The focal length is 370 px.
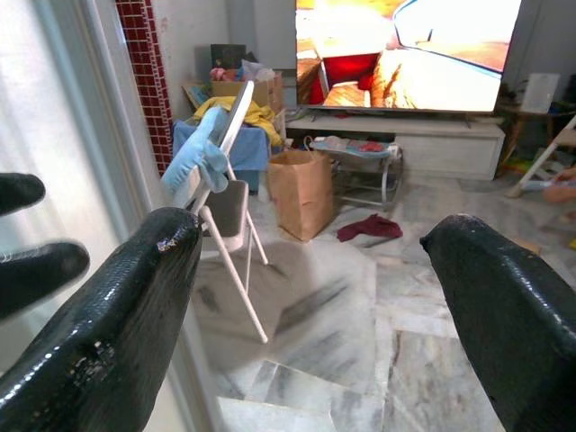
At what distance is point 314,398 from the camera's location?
3.111ft

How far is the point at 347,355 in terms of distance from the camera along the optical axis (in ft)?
3.46

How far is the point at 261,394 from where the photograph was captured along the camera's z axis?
96.1cm

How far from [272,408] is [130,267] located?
0.99 m

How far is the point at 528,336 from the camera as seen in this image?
2.56 inches

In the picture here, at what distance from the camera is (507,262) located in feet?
0.24

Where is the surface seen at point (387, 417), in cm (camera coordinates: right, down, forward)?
(24.8, 50.4, 89.8)

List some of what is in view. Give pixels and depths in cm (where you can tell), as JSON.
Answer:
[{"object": "large TV", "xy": [409, 54]}, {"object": "folding chair", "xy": [229, 207], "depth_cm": 103.8}, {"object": "brown paper bag", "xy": [301, 193], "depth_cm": 147.1}, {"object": "blue cloth", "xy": [199, 157], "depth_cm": 80.1}, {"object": "red rag", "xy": [369, 228]}]

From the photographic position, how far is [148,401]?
0.07 metres

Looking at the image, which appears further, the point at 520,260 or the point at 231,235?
the point at 231,235

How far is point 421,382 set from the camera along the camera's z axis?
97.2 centimetres

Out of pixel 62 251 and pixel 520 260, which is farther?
pixel 62 251

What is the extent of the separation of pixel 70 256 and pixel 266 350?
1010mm

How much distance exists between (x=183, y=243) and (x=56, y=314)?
0.03 metres

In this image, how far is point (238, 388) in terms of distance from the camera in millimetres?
979

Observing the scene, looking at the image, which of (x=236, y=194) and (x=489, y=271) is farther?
(x=236, y=194)

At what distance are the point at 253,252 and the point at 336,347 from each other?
1.871ft

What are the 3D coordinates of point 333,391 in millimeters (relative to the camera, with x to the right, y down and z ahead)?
(122, 472, 961)
